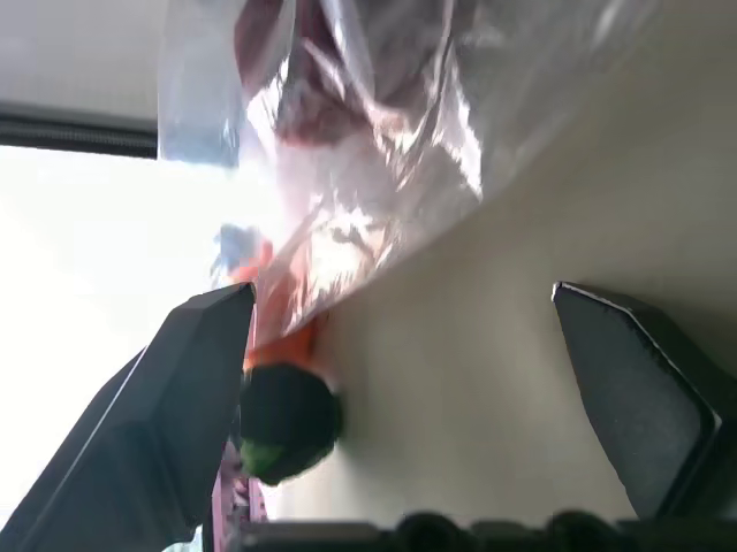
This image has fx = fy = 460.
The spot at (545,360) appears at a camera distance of 10.8 cm.
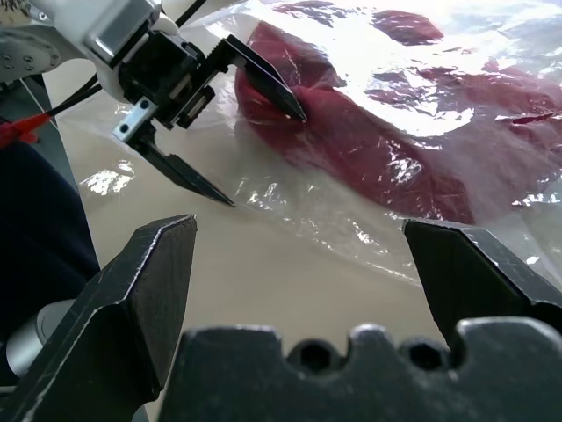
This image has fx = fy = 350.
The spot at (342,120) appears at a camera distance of 21.9 cm.
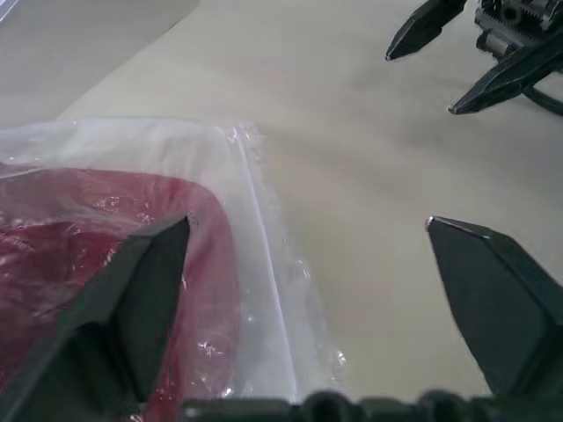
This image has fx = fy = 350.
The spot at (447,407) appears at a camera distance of 5.7 cm.
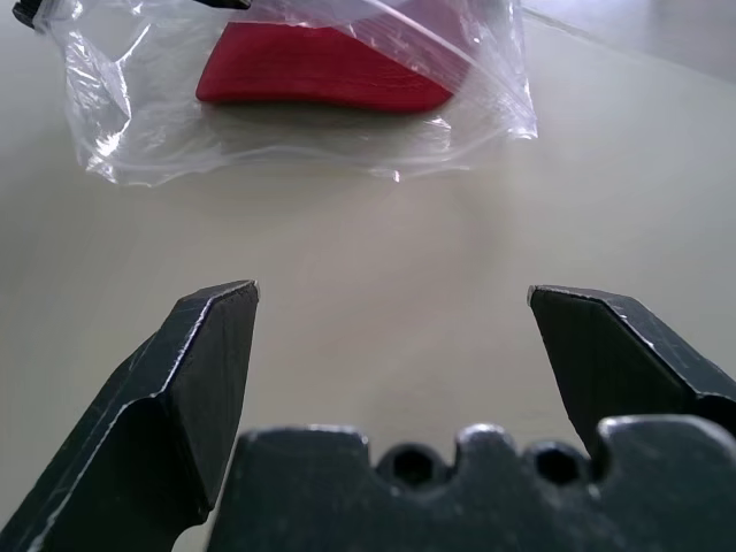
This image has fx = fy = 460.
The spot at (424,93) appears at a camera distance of 23.3 cm.
